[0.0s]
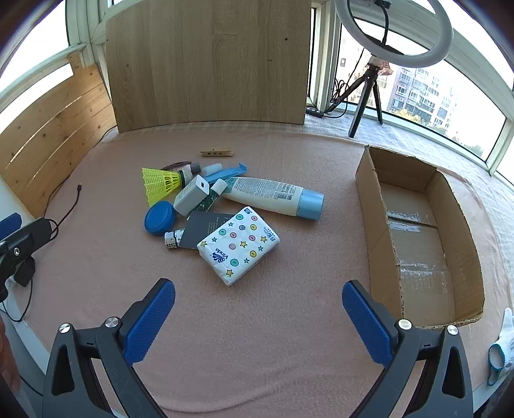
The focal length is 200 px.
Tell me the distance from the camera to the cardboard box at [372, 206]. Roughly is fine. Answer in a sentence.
The camera is 21 cm from the cardboard box at [372, 206].
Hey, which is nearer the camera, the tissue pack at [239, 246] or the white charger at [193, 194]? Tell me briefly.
the tissue pack
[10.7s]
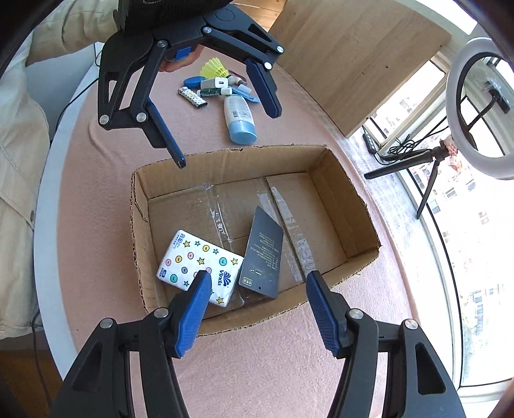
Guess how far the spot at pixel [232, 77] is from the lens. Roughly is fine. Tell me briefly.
Roughly 35 cm.
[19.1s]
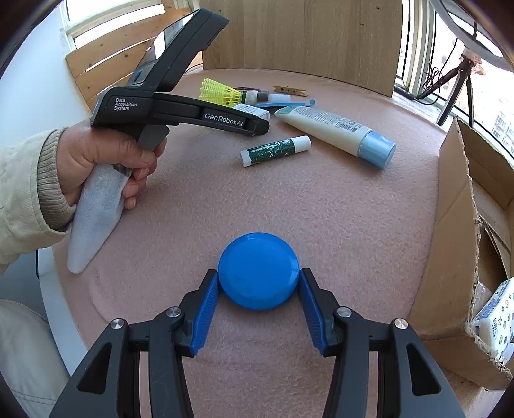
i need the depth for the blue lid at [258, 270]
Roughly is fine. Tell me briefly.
Close to 11 cm.
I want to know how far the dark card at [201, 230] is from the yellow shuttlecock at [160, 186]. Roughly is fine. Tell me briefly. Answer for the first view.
10 cm
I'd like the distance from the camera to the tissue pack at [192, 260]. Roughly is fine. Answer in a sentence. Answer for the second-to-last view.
I'd say 18 cm.
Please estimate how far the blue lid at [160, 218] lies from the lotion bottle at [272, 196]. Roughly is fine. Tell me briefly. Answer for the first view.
Best guess: 14 cm.
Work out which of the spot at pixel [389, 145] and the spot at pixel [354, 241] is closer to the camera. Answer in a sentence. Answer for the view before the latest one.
The spot at pixel [354, 241] is closest.
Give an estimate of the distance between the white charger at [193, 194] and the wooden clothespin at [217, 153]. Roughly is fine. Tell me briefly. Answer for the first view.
12 cm or so.
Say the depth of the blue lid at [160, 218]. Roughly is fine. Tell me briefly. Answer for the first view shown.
Close to 23 cm.
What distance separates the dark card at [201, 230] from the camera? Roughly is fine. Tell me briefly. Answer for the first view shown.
Close to 22 cm.
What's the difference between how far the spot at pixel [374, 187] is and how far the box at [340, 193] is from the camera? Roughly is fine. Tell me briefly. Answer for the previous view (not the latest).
Roughly 10 cm.
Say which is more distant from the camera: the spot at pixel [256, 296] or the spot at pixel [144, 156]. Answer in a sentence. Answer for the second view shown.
I think the spot at pixel [144, 156].
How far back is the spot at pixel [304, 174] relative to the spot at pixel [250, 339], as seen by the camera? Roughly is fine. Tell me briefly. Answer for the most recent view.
7 cm more distance.
